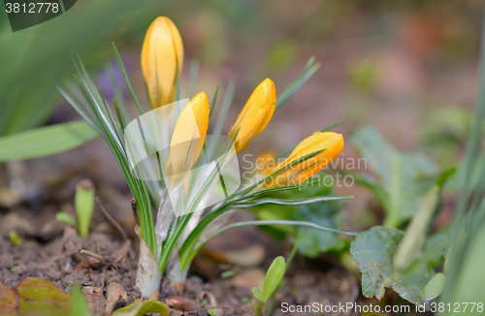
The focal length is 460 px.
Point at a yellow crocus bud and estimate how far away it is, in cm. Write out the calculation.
Pixel: (161, 60)
Edges: (158, 107), (164, 16)
Span in the image = √((164 − 158)² + (107 − 16)²) = 91 px
True span ≈ 3.4 cm
Depth = focal length × true span ÷ span in the image = 460 × 3.4 ÷ 91 = 17.2 cm
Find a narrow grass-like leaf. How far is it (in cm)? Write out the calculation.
Pixel: (275, 222)
Edges: (194, 249), (357, 232)
Span in the image = √((357 − 194)² + (249 − 232)²) = 164 px
True span ≈ 6.1 cm
Depth = focal length × true span ÷ span in the image = 460 × 6.1 ÷ 164 = 17.1 cm
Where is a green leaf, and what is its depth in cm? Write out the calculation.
Pixel: (286, 202)
Edges: (234, 205), (351, 197)
Span in the image = √((351 − 234)² + (205 − 197)²) = 117 px
True span ≈ 4.0 cm
Depth = focal length × true span ÷ span in the image = 460 × 4.0 ÷ 117 = 15.7 cm
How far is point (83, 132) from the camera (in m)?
0.211
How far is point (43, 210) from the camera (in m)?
0.226
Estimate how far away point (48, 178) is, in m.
0.240
